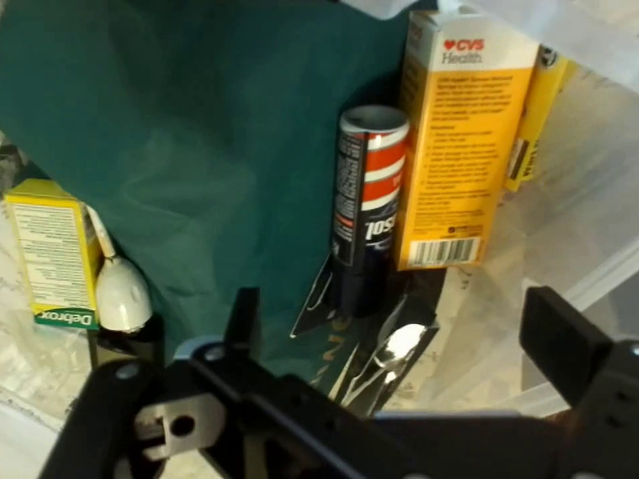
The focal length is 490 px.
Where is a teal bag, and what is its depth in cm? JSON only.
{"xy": [193, 166], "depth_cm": 20.9}
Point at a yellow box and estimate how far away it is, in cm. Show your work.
Pixel: (54, 253)
Edges: (42, 179), (77, 327)
Span in the image = sqrt((77 - 42)^2 + (327 - 179)^2) = 152 px
Real span ≈ 10.6 cm
Distance = focal length * real span / span in the image = 490 * 10.6 / 152 = 34.2 cm
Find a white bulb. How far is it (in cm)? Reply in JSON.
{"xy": [122, 295], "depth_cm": 32.5}
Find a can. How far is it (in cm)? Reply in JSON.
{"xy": [370, 192], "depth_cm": 25.7}
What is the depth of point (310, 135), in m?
0.24
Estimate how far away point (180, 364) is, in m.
0.12
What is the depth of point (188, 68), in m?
0.19
